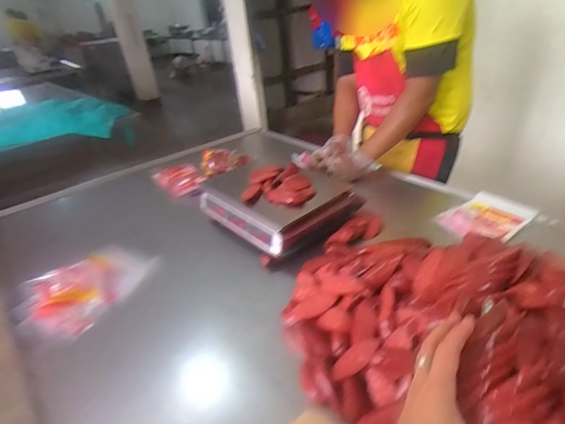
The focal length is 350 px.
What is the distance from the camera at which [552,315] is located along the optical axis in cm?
41.8

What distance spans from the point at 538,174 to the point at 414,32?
137.4cm

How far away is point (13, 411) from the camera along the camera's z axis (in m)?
1.33

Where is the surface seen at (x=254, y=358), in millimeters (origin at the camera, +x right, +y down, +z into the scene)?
(-75, 404, 961)

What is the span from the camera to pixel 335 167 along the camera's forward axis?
117.2 centimetres

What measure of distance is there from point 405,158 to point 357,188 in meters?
0.22

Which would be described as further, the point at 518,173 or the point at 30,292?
the point at 518,173

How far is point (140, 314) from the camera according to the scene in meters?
0.78

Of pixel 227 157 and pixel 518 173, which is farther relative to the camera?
pixel 518 173

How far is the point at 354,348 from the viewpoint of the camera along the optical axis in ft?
1.76

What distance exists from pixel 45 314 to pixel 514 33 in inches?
89.40

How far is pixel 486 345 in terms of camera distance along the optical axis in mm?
321

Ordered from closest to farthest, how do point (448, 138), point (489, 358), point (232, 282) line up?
point (489, 358) → point (232, 282) → point (448, 138)

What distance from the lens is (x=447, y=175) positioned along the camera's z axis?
133.5 cm

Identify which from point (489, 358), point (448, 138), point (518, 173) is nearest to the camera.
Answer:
point (489, 358)

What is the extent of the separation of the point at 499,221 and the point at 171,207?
3.098ft

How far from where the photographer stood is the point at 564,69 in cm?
169.8

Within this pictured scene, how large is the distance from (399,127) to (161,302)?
887mm

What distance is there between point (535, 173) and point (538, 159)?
79 millimetres

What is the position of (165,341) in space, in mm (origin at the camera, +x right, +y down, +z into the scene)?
(-282, 312, 854)

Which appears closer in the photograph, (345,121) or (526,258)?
(526,258)

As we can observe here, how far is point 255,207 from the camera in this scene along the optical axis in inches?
34.76

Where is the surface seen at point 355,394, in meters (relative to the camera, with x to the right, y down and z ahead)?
(0.108, 0.270, 0.508)
